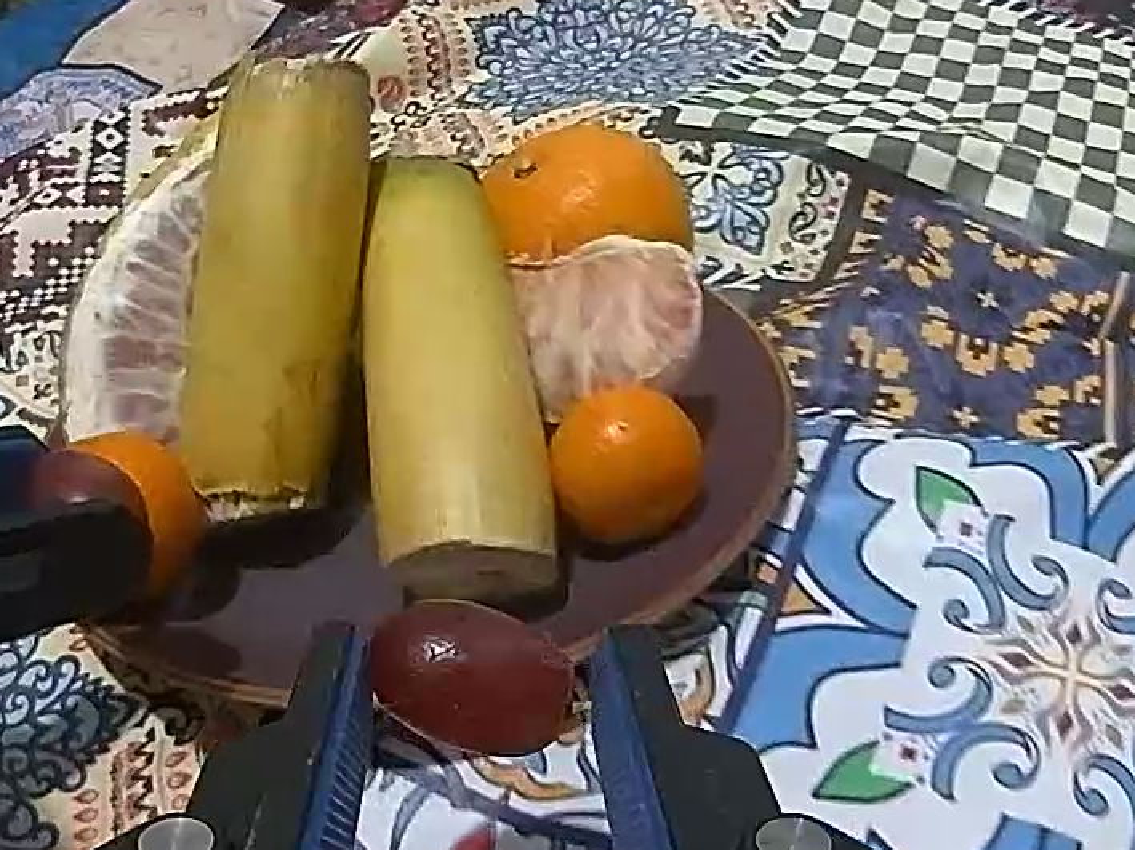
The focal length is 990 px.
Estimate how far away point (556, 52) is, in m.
0.440
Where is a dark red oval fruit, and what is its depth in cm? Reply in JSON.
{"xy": [460, 674], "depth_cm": 12.0}
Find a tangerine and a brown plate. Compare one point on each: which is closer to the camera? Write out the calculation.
Tangerine: at (628, 450), depth ≈ 20.0 cm
Brown plate: at (263, 581), depth ≈ 22.2 cm
Compare the depths: 20.0 < 22.2
Answer: tangerine
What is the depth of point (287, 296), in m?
0.212
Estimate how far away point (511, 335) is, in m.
0.212
